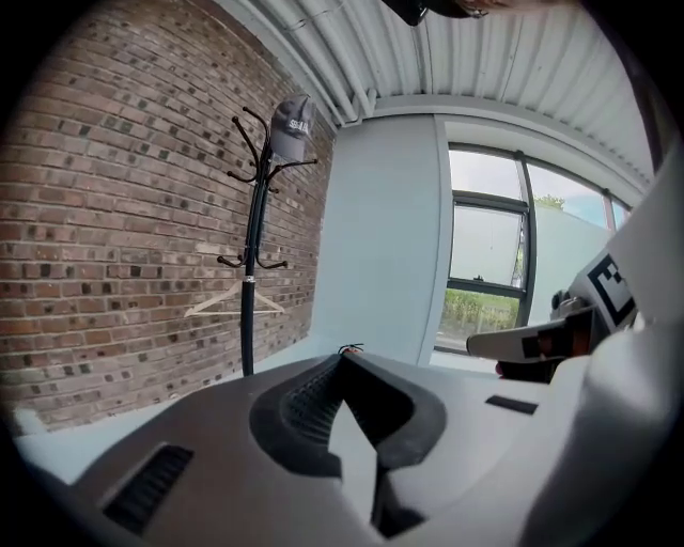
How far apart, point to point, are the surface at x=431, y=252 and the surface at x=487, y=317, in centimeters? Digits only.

103

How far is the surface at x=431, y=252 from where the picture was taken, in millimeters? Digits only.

1200

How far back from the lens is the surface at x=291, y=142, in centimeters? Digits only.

43

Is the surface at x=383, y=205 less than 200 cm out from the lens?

Yes.

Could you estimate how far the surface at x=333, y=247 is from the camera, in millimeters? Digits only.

1538

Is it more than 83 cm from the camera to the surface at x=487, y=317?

Yes.

